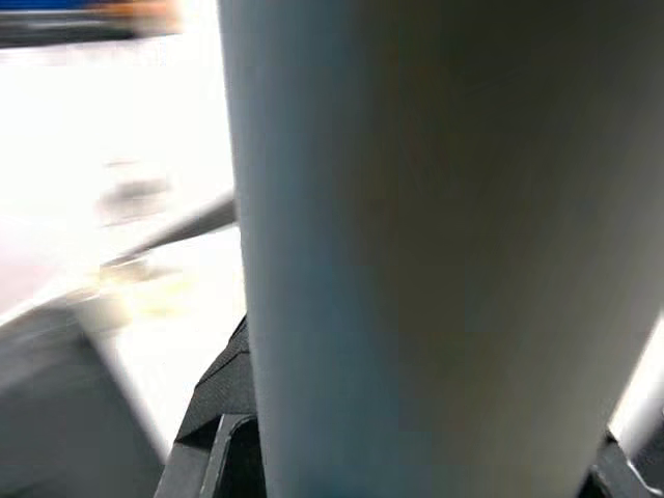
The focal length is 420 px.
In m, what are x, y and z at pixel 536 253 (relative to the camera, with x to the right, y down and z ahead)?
(0.021, 0.001, 0.043)

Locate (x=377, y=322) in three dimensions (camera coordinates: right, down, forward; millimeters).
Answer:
(5, 9, 48)

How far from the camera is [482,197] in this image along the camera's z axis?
41 mm

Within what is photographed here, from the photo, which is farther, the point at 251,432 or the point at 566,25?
the point at 251,432

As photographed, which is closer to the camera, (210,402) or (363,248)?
(363,248)

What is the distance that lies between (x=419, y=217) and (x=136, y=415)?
0.820 ft

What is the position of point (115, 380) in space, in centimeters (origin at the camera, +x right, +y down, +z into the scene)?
(-13.1, 8.3, 25.1)

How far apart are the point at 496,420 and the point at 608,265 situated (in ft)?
0.077

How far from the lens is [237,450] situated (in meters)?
0.062

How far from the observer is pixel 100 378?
0.824ft

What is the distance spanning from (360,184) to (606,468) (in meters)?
0.058

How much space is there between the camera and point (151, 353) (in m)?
0.272

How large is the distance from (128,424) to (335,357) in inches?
9.12

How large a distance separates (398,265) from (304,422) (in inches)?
1.11

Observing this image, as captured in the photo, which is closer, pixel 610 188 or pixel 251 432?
pixel 610 188

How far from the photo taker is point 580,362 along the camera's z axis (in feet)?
0.169

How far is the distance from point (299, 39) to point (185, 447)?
0.056 meters

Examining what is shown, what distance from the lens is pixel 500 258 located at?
4.3 centimetres

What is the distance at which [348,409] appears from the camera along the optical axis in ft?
0.178

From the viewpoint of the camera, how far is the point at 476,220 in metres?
0.042

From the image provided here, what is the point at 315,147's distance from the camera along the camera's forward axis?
43mm
